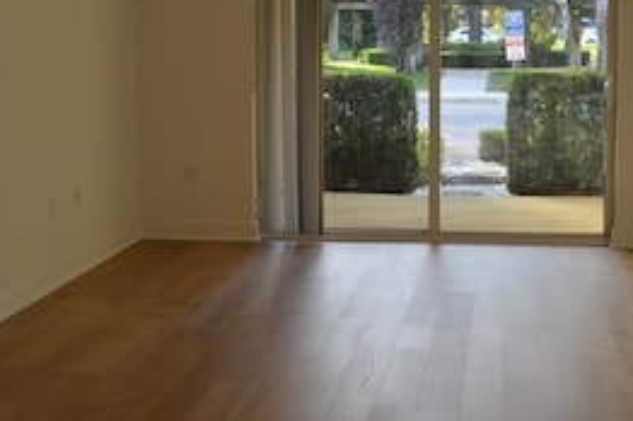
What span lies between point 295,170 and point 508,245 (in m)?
1.48

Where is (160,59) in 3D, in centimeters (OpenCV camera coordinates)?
(-101, -99, 706)

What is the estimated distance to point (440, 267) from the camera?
20.7 feet

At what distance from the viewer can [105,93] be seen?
21.5 ft

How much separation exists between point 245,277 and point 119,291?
0.71 meters

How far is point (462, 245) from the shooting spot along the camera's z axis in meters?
6.92

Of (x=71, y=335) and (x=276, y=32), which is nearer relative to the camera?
(x=71, y=335)

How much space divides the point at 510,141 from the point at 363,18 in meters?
1.27

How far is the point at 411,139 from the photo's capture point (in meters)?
7.13

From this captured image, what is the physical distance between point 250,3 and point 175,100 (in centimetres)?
81

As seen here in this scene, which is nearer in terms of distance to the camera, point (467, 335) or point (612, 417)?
point (612, 417)

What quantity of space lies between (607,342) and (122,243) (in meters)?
3.30

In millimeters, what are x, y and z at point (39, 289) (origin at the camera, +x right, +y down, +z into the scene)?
(-1424, 399, 5716)

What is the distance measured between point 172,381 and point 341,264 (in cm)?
217

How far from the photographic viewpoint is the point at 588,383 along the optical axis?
4.25 m

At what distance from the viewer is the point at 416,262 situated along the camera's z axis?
643 cm

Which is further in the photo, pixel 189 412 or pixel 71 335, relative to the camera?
pixel 71 335

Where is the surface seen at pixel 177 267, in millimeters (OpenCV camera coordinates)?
(-805, 325, 6394)

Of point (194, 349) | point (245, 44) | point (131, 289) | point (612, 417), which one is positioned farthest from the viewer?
point (245, 44)

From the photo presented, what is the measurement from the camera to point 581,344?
4.76 m

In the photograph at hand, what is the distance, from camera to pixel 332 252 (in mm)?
6742

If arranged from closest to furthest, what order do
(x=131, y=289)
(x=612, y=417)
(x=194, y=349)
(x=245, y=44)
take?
(x=612, y=417)
(x=194, y=349)
(x=131, y=289)
(x=245, y=44)

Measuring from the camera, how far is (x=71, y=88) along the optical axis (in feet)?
19.8
